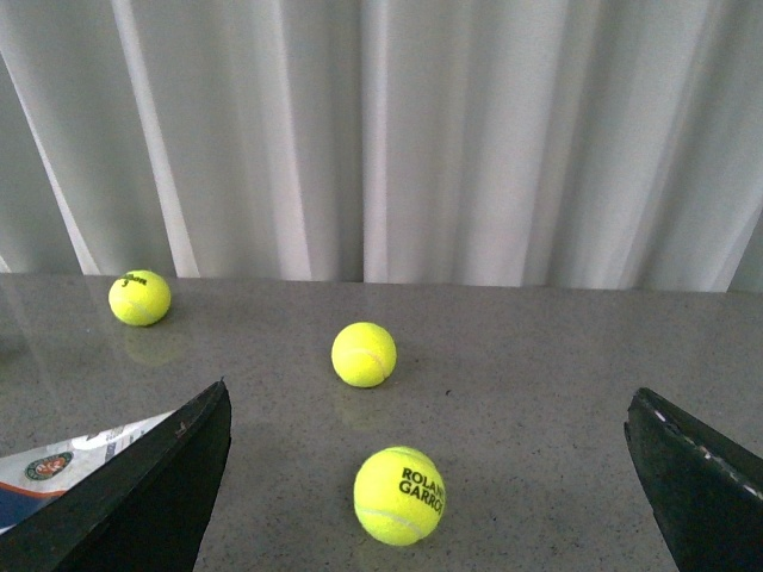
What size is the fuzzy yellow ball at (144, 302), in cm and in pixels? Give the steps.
Physical span ~ 6.7 cm
Edge pixels: (119, 278), (160, 318)
Span in the image = sqrt((160 - 119)**2 + (318 - 278)**2) = 57 px
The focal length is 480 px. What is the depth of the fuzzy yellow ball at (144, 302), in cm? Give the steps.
Distance = focal length * physical span / span in the image = 480 * 6.7 / 57 = 56.4 cm
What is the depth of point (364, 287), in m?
0.697
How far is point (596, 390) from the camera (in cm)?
50.4
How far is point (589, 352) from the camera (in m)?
0.564
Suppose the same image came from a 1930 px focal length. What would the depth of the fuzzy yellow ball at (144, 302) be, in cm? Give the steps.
Distance = focal length * physical span / span in the image = 1930 * 6.7 / 57 = 226.9 cm
